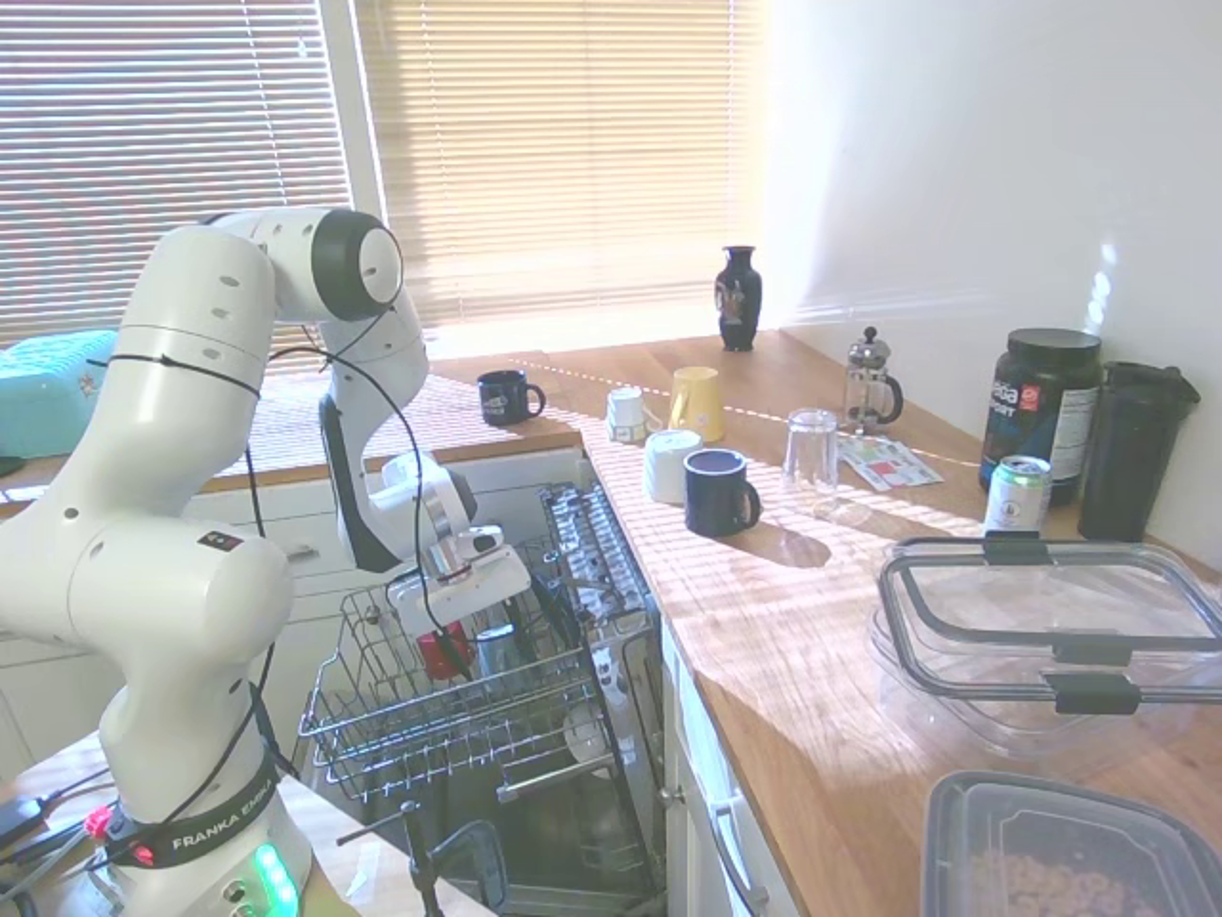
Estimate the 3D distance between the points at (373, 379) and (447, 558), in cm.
33.1
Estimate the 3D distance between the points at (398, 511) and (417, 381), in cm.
18.7
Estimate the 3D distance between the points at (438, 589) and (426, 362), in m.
0.38
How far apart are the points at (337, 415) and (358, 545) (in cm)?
17.7
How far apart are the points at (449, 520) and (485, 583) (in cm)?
16.3
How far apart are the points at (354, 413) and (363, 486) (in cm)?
10.5
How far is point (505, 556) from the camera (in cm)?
111.5
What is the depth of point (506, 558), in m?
1.12
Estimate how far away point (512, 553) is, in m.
1.11
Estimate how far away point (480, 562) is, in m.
1.10
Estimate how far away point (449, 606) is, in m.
1.11
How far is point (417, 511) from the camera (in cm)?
97.3
